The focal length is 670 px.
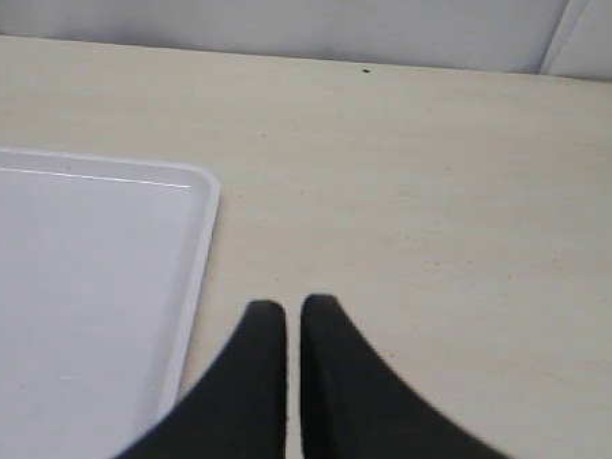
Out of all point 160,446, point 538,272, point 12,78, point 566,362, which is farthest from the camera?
point 12,78

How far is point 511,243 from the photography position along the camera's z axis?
46.3 centimetres

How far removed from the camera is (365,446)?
2.79 inches

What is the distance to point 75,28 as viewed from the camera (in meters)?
0.656

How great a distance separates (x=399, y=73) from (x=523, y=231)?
0.258 m

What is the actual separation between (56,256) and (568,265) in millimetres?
323

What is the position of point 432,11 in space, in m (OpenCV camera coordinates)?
(0.124, -0.214, 0.659)

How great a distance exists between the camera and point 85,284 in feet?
1.249

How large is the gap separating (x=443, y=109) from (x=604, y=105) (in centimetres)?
16.1

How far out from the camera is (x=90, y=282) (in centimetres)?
38.4

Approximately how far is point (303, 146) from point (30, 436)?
0.308 metres

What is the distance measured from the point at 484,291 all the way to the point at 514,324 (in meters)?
0.028

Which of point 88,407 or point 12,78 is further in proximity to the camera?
point 12,78

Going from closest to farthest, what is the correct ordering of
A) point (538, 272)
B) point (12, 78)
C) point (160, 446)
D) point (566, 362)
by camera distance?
point (160, 446) < point (566, 362) < point (538, 272) < point (12, 78)

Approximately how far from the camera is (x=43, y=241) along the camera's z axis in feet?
1.337

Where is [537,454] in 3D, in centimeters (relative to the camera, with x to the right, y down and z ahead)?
(10.8, 10.5, 33.3)

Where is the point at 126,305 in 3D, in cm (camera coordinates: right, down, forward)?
(-10.0, 4.2, 37.2)

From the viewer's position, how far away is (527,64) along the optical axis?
696 mm

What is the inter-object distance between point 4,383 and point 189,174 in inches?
7.69

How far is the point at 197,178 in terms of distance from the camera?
0.466 meters

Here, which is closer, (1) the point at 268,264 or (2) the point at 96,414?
(2) the point at 96,414

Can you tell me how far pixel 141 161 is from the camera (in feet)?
1.547

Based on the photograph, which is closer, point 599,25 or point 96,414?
point 96,414
